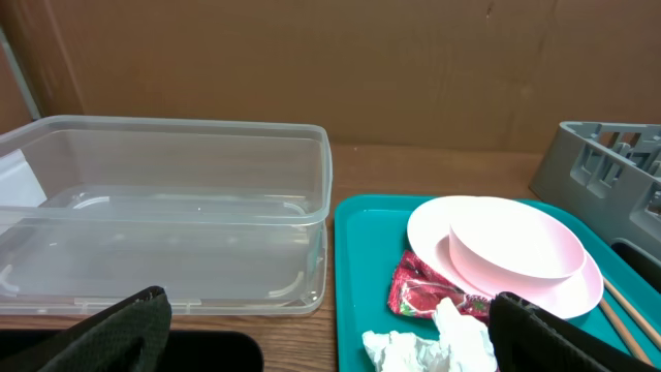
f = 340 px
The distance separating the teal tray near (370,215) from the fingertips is 32.5cm.
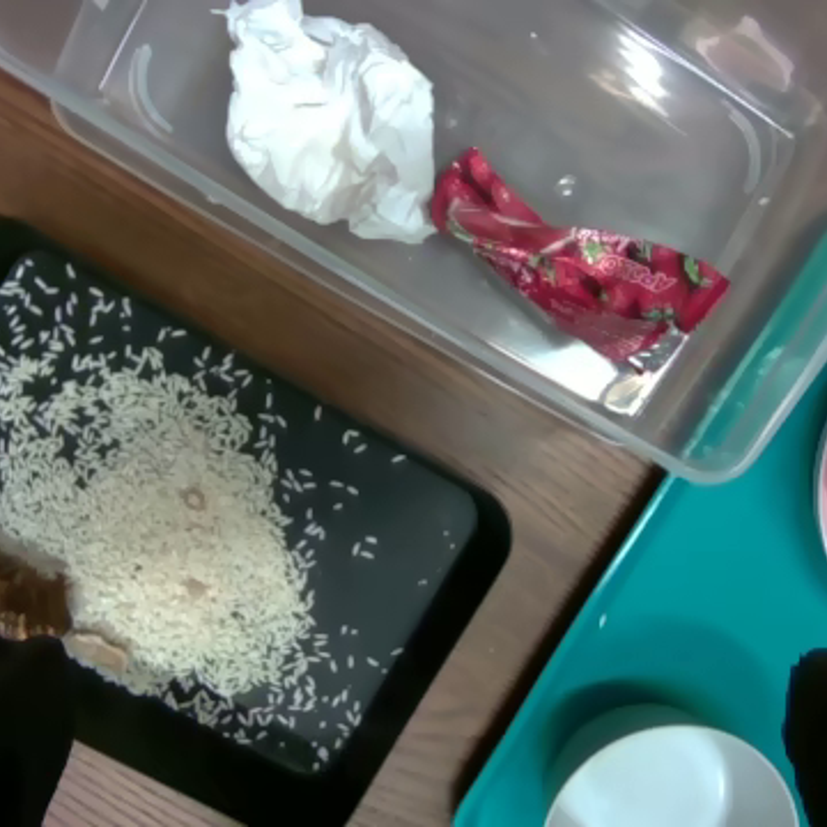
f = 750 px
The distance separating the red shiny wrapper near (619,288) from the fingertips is 24.1cm.
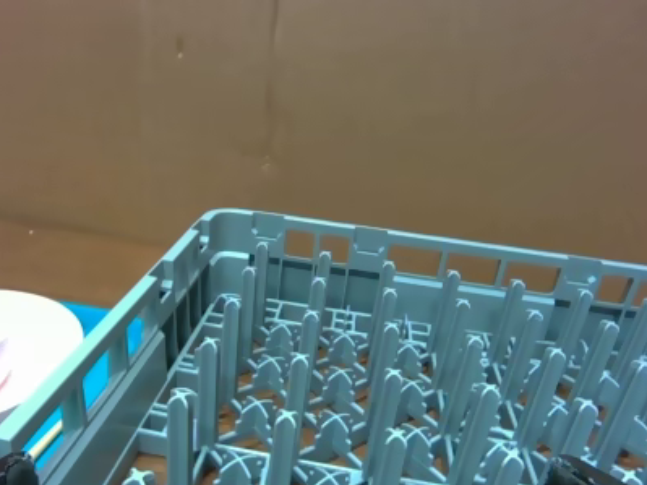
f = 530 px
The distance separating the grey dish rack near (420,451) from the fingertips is 26.1cm.
